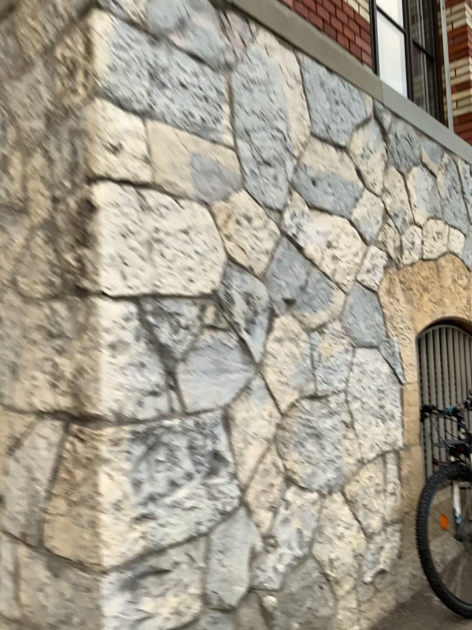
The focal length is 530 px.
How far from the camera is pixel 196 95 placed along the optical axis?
1945mm

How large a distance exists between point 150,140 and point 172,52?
0.38 metres

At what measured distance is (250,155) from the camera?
7.04 ft

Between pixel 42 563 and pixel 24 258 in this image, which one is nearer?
pixel 42 563

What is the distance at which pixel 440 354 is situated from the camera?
3385mm

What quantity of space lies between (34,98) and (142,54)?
46 cm

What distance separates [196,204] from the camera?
1895 mm

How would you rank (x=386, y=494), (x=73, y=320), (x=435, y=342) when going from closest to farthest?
(x=73, y=320) < (x=386, y=494) < (x=435, y=342)

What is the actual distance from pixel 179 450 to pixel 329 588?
1116mm

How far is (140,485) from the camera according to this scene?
162cm

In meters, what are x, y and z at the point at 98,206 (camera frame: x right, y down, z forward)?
(-0.42, -0.31, 1.63)

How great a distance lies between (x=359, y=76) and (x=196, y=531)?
245 cm

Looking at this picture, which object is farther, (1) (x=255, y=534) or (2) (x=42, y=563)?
(1) (x=255, y=534)

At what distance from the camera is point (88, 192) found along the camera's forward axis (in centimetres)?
162

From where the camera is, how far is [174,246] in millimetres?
1788

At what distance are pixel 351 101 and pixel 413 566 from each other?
253 centimetres

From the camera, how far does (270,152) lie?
224cm

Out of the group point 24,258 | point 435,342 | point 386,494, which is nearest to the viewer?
point 24,258

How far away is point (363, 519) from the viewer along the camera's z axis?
2549mm

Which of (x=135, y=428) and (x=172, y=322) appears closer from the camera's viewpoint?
(x=135, y=428)

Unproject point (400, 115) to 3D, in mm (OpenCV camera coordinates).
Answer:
(1007, -1168, 3197)

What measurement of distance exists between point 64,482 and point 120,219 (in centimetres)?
82

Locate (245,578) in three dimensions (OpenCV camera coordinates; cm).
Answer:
(4, 99, 193)
